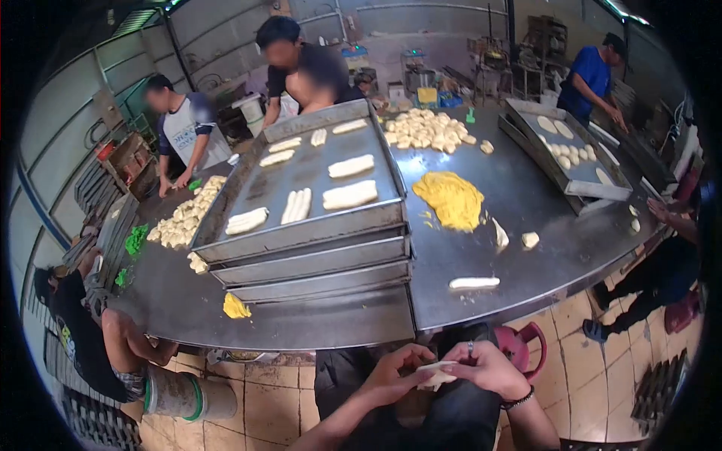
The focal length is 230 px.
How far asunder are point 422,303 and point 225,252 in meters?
0.403

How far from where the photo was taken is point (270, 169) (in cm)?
61.2

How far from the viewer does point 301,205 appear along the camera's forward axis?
1.438 feet

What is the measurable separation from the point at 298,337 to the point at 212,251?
0.262 metres

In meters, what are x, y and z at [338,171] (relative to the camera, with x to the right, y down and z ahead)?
(-0.051, -0.130, 0.493)

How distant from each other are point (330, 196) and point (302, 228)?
0.111 m

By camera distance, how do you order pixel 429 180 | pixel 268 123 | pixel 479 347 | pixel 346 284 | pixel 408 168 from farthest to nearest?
pixel 268 123
pixel 408 168
pixel 429 180
pixel 346 284
pixel 479 347

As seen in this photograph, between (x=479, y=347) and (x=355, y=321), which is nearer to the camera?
(x=479, y=347)

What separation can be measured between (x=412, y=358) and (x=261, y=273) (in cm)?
30.8

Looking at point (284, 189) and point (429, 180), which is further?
point (429, 180)

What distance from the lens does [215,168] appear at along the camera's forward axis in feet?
3.800

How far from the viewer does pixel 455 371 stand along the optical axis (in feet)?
0.914

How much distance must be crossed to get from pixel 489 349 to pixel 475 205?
16.24 inches

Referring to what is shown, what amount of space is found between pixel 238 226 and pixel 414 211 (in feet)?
1.455

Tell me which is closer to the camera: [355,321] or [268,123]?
[355,321]

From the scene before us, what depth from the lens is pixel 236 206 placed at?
0.517 metres

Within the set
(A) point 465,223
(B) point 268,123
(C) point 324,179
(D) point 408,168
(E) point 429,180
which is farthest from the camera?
(B) point 268,123

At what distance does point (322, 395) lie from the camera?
1.443 ft

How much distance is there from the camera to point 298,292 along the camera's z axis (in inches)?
17.51

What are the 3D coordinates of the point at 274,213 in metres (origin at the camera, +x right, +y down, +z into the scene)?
(-0.180, -0.036, 0.454)

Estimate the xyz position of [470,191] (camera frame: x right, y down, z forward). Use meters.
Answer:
(0.310, -0.112, 0.600)

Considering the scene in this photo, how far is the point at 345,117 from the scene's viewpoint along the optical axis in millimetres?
743

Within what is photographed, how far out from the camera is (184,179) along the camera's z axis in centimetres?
101.8
